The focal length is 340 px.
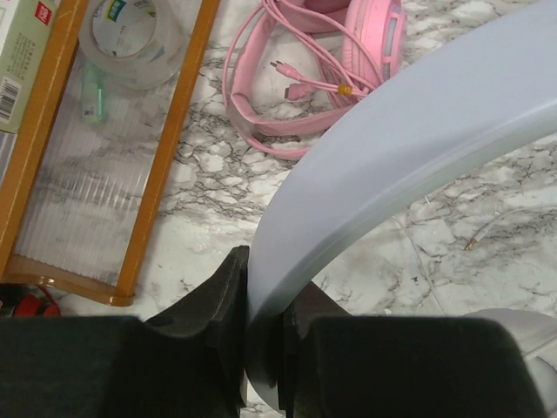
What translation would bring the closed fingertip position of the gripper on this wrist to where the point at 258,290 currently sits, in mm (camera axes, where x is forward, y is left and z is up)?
(-63, -1, -1)

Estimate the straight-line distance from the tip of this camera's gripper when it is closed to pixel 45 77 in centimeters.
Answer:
25.1

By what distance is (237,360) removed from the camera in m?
0.093

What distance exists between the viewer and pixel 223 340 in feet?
0.232

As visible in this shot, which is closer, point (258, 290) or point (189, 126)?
point (258, 290)

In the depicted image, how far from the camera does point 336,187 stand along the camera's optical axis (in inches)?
2.76

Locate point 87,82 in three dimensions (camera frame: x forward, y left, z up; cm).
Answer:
(41.2, 23.7, 16.0)

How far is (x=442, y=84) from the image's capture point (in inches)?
2.48

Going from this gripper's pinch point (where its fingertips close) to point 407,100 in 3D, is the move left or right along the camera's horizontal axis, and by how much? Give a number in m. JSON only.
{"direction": "right", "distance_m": 0.031}

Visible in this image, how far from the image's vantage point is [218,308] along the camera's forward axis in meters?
0.081

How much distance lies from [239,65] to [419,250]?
11.17 inches

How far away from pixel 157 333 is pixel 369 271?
14.26 inches

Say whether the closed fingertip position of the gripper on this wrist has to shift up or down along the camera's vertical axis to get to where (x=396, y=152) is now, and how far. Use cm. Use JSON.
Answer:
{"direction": "up", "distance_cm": 3.0}

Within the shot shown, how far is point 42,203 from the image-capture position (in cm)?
43.3

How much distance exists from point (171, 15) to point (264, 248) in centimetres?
39.0

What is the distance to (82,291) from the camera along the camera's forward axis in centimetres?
37.7

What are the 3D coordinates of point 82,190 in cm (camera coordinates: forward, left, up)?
(42.8, 25.2, 2.9)

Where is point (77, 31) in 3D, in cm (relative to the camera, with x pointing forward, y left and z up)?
(27.5, 16.7, 14.8)

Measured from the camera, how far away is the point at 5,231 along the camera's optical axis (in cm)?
26.1

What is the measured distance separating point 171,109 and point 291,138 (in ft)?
0.475

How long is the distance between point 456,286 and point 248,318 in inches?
13.62

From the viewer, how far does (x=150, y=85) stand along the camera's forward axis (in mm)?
411

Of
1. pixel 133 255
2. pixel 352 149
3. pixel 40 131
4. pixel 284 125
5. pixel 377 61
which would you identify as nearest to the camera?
pixel 352 149

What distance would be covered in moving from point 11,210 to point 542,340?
1.154 feet

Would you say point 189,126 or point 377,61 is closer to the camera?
point 377,61

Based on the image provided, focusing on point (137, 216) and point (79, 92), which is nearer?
point (137, 216)

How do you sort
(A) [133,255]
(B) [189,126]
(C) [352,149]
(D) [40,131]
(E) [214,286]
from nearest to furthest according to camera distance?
1. (C) [352,149]
2. (E) [214,286]
3. (D) [40,131]
4. (A) [133,255]
5. (B) [189,126]
